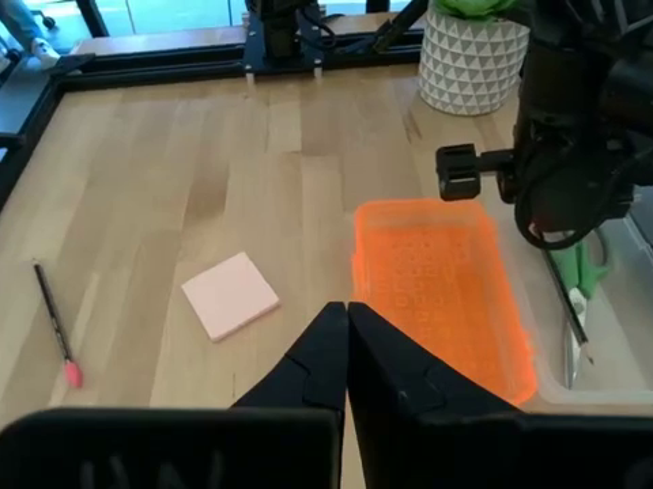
Which way, left or right, should the view swing so the shot moves off the pencil seen at x=74, y=372 and onto the green-handled scissors seen at x=581, y=269?
Answer: Right.
If the image is covered over from the bottom upward, is the green-handled scissors seen at x=581, y=269 hidden before the pencil seen at x=74, y=372?
Answer: No.
If the arm must approach the pencil seen at x=74, y=372 from the side without crossing over the green-handled scissors seen at x=581, y=269 in the image, should it come from the right or left?
Answer: Left.
